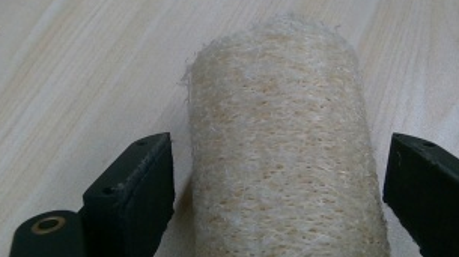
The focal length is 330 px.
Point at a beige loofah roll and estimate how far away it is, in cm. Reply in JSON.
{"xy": [292, 245], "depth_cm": 6.2}
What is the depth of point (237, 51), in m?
0.076
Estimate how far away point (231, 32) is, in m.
0.134
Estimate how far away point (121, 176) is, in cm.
6.9
